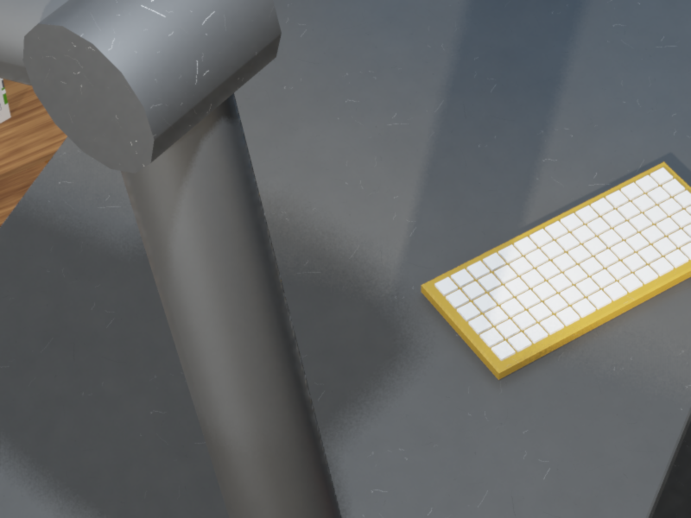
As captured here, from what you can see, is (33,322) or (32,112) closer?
(33,322)

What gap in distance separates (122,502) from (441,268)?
0.40 meters

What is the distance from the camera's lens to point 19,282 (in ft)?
6.33

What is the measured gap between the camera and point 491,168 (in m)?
2.02

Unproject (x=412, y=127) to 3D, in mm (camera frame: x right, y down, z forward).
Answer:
(71, -139, 2061)

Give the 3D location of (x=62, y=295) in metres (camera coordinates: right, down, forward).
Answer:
(-0.278, 0.036, 1.917)

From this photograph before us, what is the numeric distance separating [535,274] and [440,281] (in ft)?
0.30

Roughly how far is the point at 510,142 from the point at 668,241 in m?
0.21

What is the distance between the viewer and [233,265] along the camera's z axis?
4.075 ft

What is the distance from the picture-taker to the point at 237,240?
4.049ft

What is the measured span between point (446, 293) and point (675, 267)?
0.744ft

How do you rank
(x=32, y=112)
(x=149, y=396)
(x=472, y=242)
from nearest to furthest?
(x=149, y=396) < (x=472, y=242) < (x=32, y=112)

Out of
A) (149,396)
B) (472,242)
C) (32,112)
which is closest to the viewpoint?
(149,396)

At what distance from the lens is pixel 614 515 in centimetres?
173.8

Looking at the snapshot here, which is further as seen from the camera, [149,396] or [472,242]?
[472,242]

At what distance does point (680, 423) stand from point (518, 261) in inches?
9.16

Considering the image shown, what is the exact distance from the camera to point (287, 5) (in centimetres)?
219.0

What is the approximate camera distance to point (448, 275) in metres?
1.91

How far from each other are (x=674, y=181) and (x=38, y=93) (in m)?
0.96

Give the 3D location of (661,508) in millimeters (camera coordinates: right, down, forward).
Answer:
(403, 319, 2492)

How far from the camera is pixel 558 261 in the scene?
1.91 metres

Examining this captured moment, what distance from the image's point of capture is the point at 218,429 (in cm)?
134.7
